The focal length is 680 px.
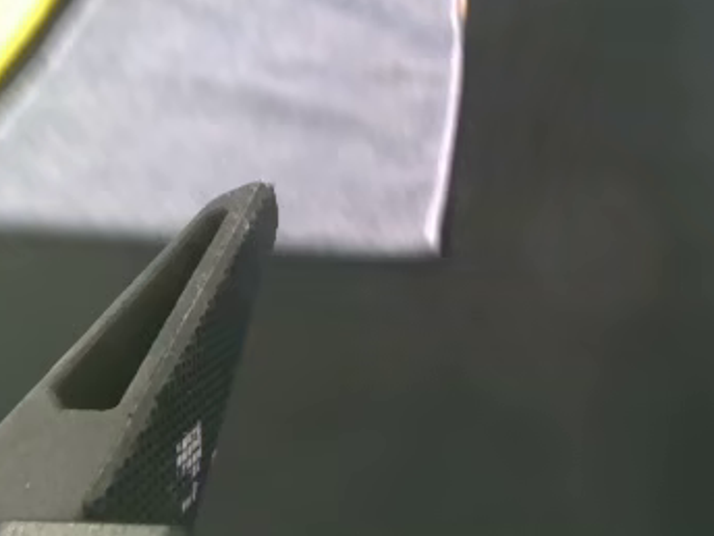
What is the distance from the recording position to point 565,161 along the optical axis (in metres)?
0.431

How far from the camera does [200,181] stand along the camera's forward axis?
0.451 metres

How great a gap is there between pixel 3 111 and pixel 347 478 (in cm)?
38.1

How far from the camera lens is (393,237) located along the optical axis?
40.1 cm

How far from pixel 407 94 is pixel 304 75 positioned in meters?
0.081

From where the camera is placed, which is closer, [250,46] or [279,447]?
[279,447]

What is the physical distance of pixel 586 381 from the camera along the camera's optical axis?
33.1cm

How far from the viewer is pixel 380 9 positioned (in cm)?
55.8

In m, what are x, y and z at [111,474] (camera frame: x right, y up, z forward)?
(-0.025, -0.021, 0.076)

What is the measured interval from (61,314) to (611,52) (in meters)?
0.420

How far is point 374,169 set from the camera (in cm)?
44.0

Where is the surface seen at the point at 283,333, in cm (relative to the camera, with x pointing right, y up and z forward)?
(-3.8, -3.5, 37.7)

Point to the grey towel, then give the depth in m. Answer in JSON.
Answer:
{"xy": [223, 88], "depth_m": 0.509}

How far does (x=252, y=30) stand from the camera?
1.825ft

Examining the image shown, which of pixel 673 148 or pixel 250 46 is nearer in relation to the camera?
pixel 673 148

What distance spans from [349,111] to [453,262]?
152mm

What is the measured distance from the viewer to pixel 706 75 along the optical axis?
47.1 centimetres

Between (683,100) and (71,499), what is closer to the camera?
(71,499)
